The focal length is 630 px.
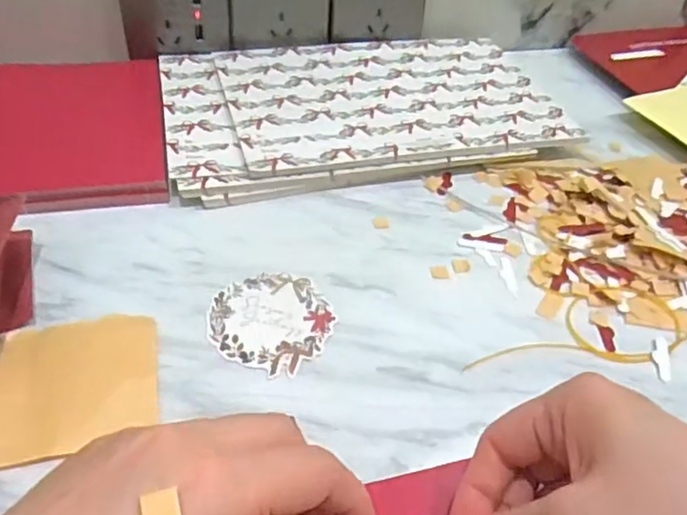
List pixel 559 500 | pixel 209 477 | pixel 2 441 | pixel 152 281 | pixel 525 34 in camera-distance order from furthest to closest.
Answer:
pixel 525 34, pixel 152 281, pixel 2 441, pixel 559 500, pixel 209 477

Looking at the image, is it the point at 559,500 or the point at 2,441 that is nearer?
the point at 559,500

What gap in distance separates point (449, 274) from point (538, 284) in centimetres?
5.5

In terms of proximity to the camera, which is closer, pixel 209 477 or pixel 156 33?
pixel 209 477

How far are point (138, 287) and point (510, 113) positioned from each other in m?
0.311

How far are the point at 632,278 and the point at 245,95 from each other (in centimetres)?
30.4

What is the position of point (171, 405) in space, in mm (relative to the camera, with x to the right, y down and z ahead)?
(-83, 72, 302)

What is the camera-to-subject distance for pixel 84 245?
1.254 ft

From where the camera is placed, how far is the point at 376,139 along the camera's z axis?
44.5 centimetres

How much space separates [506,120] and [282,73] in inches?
7.20

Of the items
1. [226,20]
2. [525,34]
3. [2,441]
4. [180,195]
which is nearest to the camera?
[2,441]

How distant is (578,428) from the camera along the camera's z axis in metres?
0.230

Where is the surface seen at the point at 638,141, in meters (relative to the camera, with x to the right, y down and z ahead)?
(0.240, -0.095, 0.509)

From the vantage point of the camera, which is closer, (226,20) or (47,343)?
(47,343)

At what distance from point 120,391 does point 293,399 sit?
0.085 metres

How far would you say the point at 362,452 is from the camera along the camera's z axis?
11.46 inches

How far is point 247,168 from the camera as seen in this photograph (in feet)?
1.356

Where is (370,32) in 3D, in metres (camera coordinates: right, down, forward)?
(0.024, -0.202, 0.560)

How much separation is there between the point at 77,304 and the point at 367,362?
16.5 cm

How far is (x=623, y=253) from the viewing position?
15.60 inches

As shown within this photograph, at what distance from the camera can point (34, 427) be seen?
29.0 cm

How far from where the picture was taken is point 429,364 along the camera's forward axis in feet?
1.094

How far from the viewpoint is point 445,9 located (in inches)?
23.82
